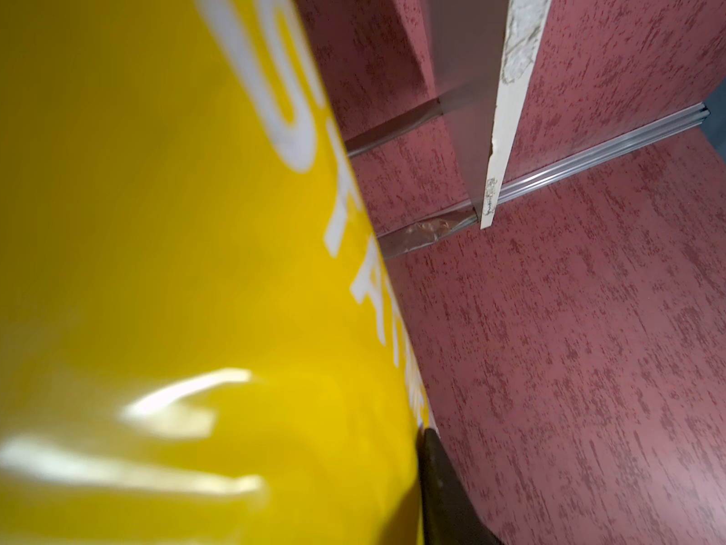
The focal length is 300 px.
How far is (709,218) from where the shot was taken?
0.646 metres

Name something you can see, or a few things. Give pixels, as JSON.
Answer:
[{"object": "yellow PASTATIME spaghetti pack", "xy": [138, 236]}]

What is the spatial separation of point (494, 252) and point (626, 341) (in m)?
0.346

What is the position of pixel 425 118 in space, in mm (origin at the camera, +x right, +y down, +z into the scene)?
(93, -211, 443)

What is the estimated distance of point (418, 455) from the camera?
0.083 meters

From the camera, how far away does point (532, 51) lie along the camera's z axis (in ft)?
0.397

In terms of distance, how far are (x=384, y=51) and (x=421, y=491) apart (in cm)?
47.8

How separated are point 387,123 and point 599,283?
631mm

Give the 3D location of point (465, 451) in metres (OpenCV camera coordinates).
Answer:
(0.252, 0.407, 0.734)

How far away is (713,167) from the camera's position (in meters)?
0.664

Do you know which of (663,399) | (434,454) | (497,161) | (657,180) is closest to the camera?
(434,454)

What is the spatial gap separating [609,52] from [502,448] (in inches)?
30.24

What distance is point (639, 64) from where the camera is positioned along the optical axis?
518 millimetres

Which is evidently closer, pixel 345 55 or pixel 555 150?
pixel 345 55

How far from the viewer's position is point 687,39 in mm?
491

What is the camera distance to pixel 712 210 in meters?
0.647

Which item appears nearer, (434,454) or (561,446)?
(434,454)

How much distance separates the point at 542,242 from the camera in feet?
2.533
